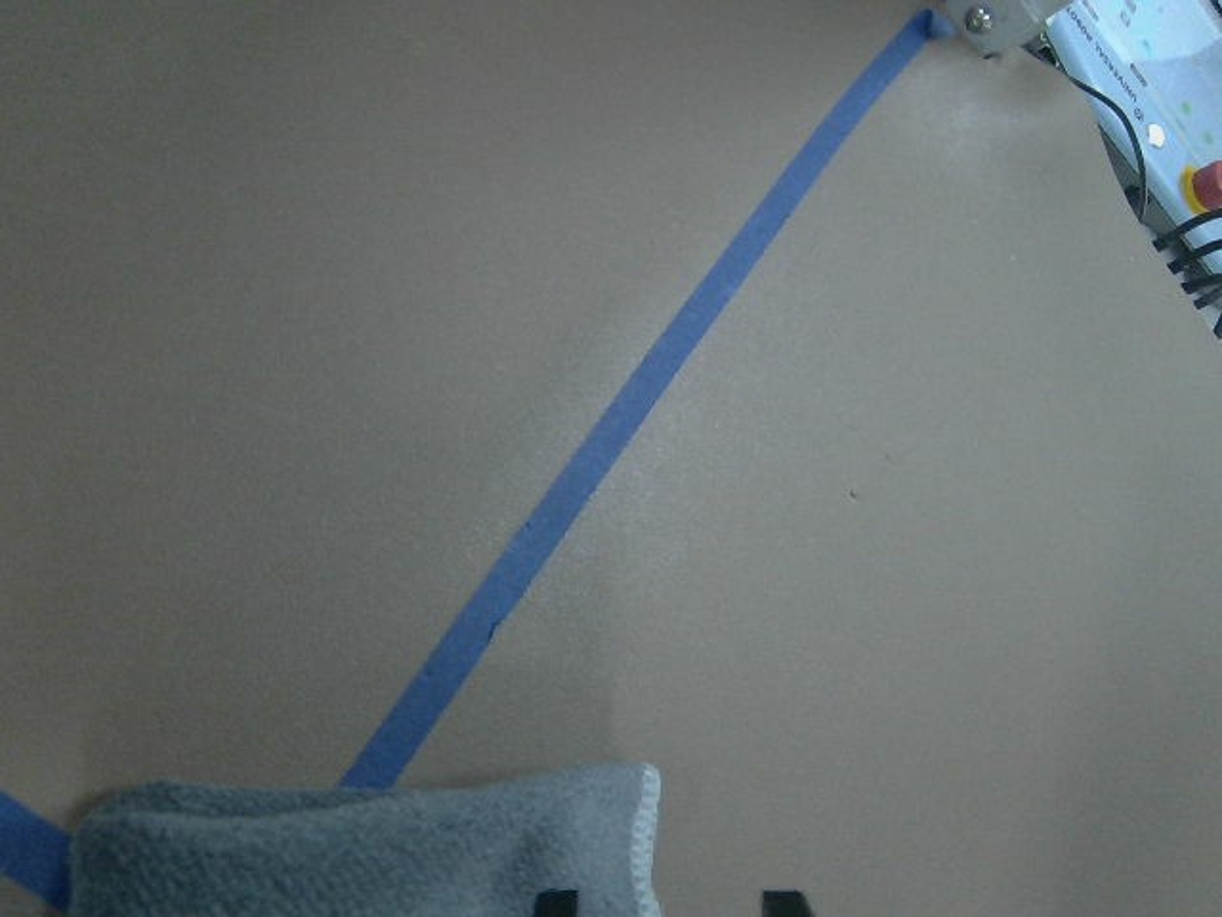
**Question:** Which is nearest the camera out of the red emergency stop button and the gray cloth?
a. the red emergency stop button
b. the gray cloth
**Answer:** b

